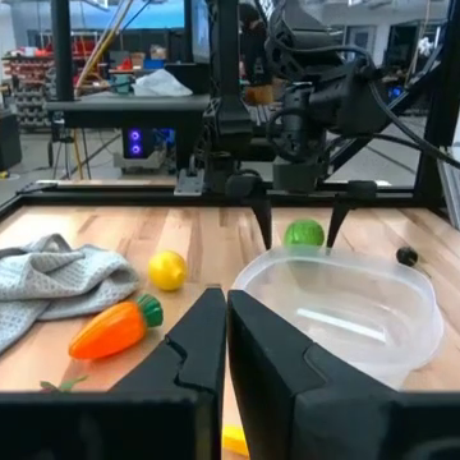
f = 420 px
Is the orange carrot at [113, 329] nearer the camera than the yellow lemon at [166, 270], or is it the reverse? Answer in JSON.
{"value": "orange carrot"}

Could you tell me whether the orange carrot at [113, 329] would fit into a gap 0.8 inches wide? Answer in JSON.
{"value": false}

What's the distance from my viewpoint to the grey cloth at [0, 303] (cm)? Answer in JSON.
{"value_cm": 42.6}

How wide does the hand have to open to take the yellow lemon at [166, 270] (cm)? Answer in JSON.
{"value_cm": 4.3}

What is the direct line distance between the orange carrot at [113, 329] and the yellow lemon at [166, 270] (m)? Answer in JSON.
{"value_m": 0.113}

